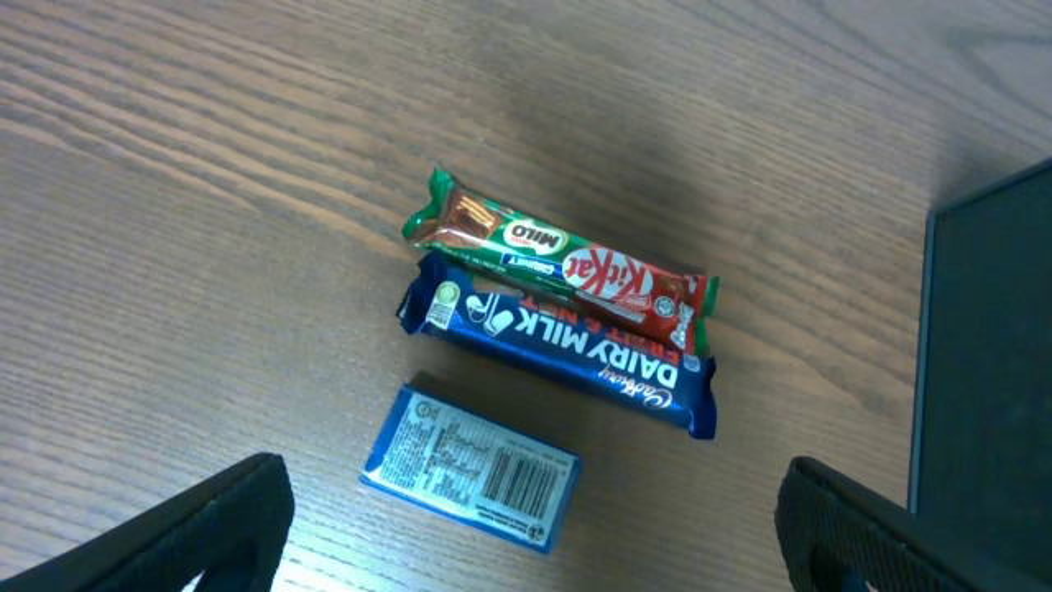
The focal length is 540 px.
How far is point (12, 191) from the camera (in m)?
0.218
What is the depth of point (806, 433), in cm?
25.0
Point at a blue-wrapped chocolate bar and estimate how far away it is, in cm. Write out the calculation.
Position in the image: (466, 309)
Edge pixels: (410, 288), (714, 399)
Apparent size = √((714 − 410)² + (399 − 288)²) = 324 px
Actual size ≈ 13.7 cm
Distance from the camera = focal length × actual size / apparent size = 540 × 13.7 / 324 = 22.8 cm
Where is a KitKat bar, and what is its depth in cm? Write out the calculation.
Position in the image: (655, 301)
Edge pixels: (426, 206), (704, 316)
Apparent size = √((704 − 426)² + (316 − 206)²) = 299 px
Actual size ≈ 13.2 cm
Distance from the camera = focal length × actual size / apparent size = 540 × 13.2 / 299 = 23.8 cm
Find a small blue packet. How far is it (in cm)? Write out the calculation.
Position in the image: (451, 461)
Edge pixels: (380, 431), (566, 510)
Apparent size = √((566 − 380)² + (510 − 431)²) = 202 px
Actual size ≈ 7.6 cm
Distance from the camera = focal length × actual size / apparent size = 540 × 7.6 / 202 = 20.3 cm
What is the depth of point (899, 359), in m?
0.268
